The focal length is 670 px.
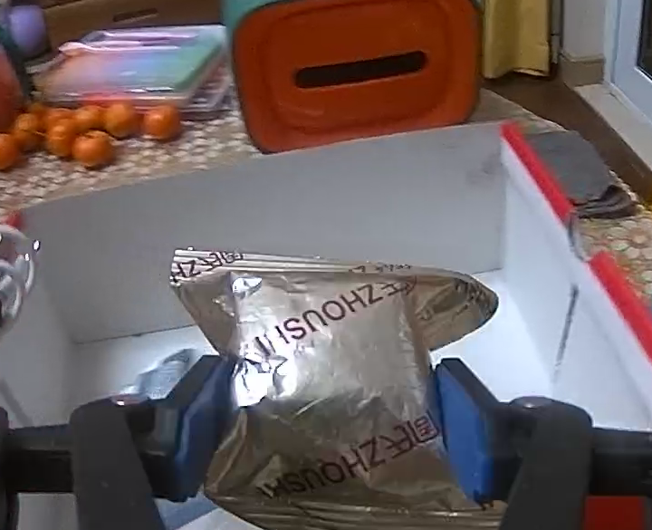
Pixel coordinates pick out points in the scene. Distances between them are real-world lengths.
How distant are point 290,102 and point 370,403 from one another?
15.36 inches

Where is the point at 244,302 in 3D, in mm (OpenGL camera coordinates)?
(-17, -8, -145)

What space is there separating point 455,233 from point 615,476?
31.5cm

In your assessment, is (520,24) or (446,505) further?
(520,24)

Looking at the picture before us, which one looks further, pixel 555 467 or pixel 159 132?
pixel 159 132

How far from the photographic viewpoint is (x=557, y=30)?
1.567m

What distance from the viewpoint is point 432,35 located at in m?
0.473

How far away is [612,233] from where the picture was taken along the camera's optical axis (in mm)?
437

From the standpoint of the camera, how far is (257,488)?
0.135 meters

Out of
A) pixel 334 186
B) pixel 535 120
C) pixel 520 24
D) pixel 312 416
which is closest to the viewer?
pixel 312 416

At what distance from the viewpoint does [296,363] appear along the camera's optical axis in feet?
0.445

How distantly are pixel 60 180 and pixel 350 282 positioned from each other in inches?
19.59

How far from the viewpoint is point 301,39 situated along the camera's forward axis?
0.462m

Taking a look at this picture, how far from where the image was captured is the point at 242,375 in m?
0.135

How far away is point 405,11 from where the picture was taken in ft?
1.507

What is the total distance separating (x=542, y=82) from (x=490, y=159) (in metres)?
1.398

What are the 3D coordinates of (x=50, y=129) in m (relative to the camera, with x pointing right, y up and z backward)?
(-0.263, 0.126, -0.596)

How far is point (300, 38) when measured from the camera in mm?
461

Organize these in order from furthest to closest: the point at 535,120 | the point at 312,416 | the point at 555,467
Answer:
the point at 535,120 → the point at 312,416 → the point at 555,467

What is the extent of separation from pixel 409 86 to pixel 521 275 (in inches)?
7.49

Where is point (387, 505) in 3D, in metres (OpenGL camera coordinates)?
(0.012, -0.050, -0.134)

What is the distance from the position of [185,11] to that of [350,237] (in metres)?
1.432

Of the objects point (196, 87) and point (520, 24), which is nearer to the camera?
point (196, 87)
